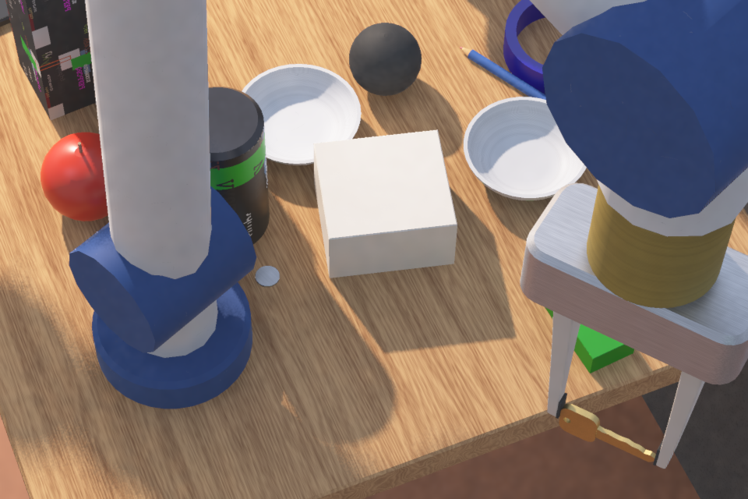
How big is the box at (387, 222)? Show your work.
True size ≈ 9.9 cm
Edge pixels: (378, 136), (393, 270)
Size in the image = √((393 - 378)² + (270 - 136)²) = 135 px
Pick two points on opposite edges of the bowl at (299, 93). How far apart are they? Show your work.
True size ≈ 6.7 cm
Edge pixels: (289, 64), (317, 141)
Size in the image = √((317 - 289)² + (141 - 64)²) = 82 px
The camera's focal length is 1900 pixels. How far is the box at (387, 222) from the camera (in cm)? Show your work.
Distance from the camera = focal length · true size / size in the image = 1900 · 9.9 / 135 = 139.3 cm
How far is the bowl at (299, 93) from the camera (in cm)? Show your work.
Distance from the camera = focal length · true size / size in the image = 1900 · 6.7 / 82 = 155.2 cm
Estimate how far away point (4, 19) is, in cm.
152.6
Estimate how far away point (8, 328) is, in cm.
137.1
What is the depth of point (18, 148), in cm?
146.2
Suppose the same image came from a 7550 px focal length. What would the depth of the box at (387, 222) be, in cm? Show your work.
Distance from the camera = focal length · true size / size in the image = 7550 · 9.9 / 135 = 553.7 cm
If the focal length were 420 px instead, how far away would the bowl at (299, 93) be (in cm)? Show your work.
Distance from the camera = focal length · true size / size in the image = 420 · 6.7 / 82 = 34.3 cm
